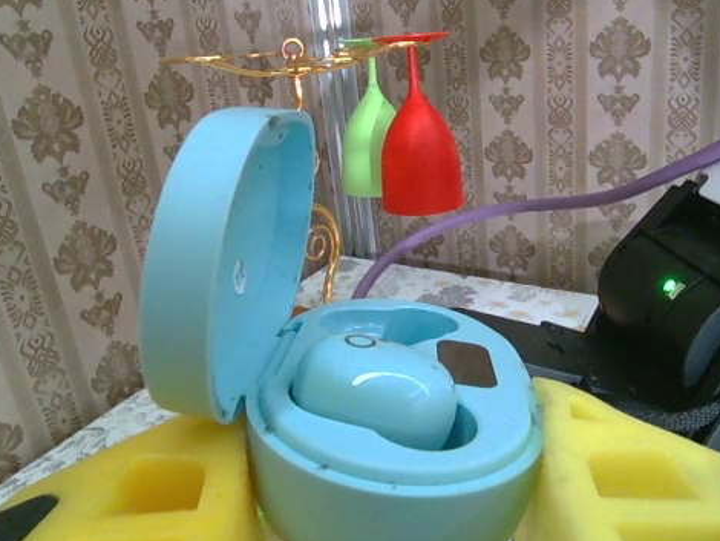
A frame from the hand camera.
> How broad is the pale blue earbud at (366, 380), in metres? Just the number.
0.011
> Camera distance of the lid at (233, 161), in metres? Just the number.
0.065
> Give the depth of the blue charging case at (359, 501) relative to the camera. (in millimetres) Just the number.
62
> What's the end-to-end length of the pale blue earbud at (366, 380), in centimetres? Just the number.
2.1
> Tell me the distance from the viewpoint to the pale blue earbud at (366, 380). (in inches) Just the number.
2.8
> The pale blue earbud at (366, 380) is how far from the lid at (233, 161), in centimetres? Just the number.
3.0
